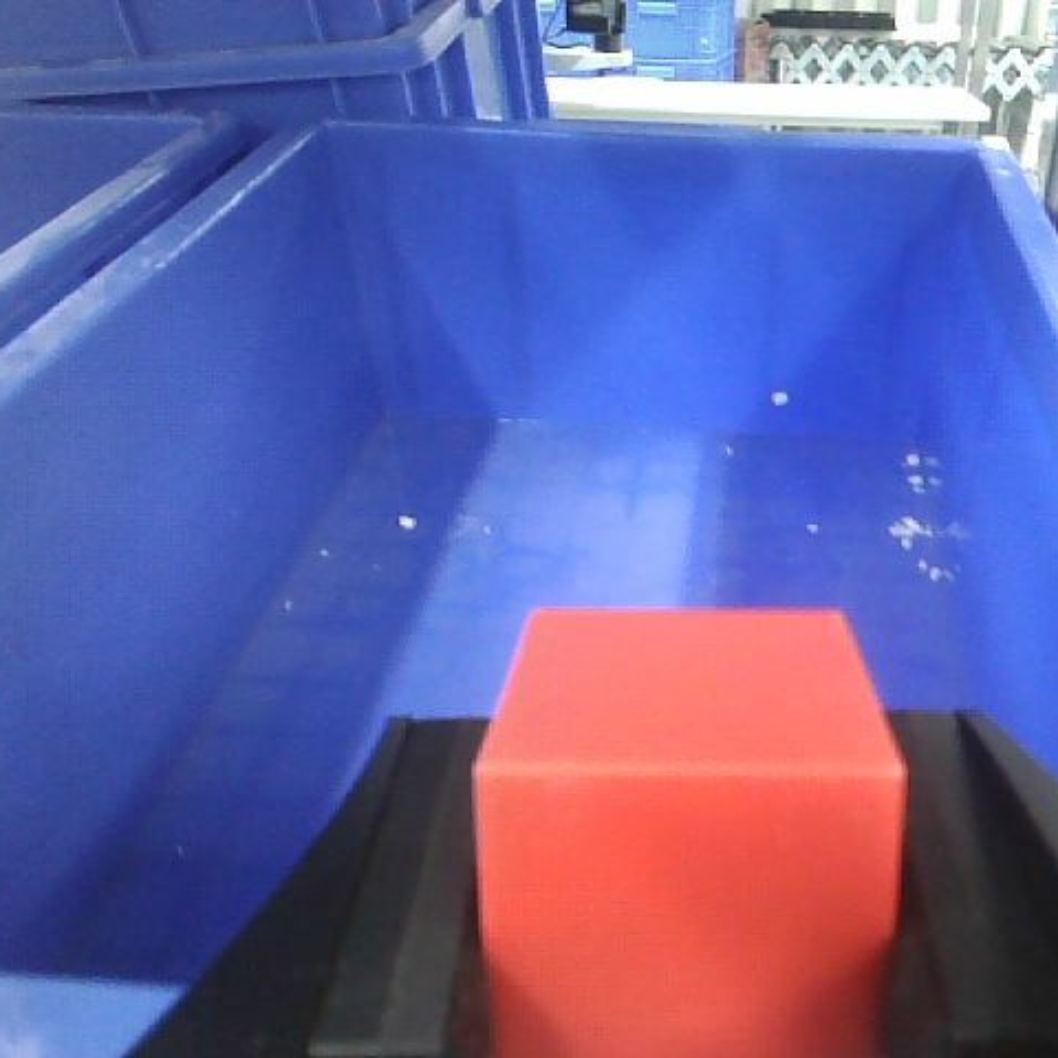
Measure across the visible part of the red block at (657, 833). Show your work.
True size ≈ 3.2 cm
Opposite edges: (474, 833), (904, 833)
Size in pixels = 904 - 474 = 430 px
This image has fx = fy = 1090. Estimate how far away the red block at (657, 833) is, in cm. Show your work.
Depth = focal length × true size / size in pixels = 1090 × 3.2 / 430 = 8.1 cm
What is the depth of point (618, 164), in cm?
54.0
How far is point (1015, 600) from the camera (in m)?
0.40
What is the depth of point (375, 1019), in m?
0.07
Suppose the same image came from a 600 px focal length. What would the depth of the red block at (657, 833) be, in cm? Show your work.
Depth = focal length × true size / size in pixels = 600 × 3.2 / 430 = 4.5 cm
